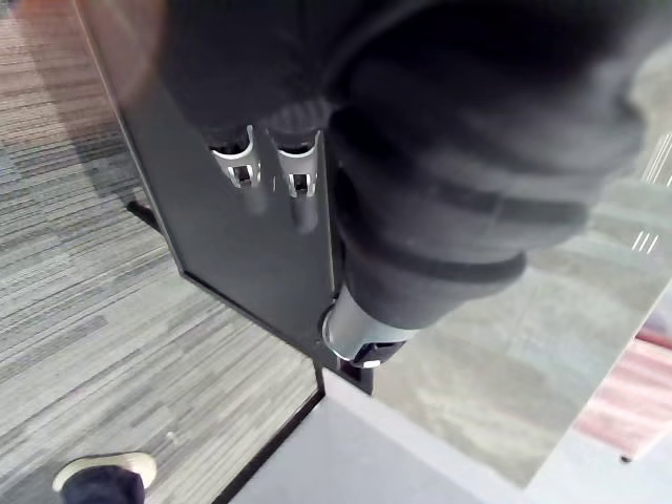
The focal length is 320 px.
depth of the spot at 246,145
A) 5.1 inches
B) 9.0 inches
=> A
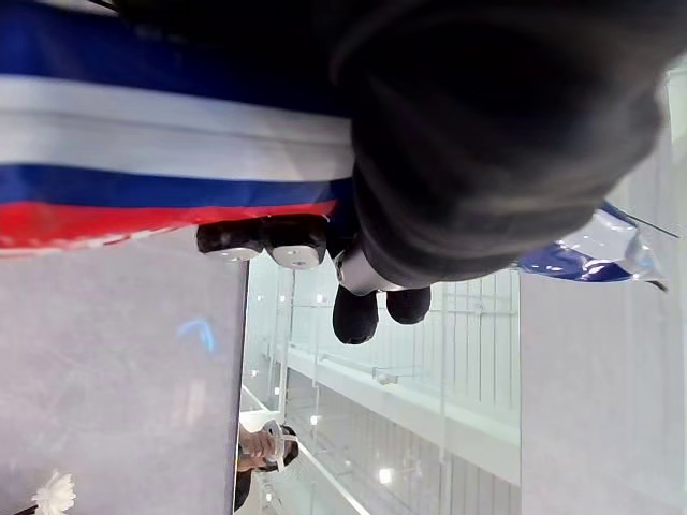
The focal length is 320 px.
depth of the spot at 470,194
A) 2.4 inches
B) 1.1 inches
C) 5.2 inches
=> A
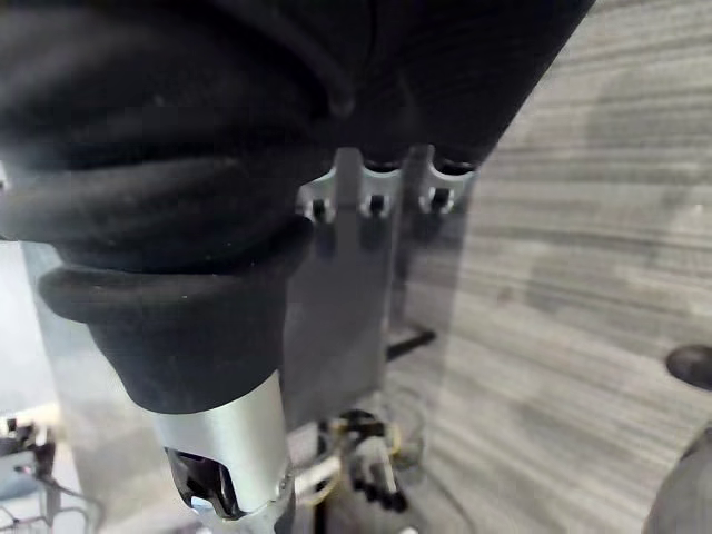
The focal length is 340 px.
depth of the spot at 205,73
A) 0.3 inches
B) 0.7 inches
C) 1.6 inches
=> C
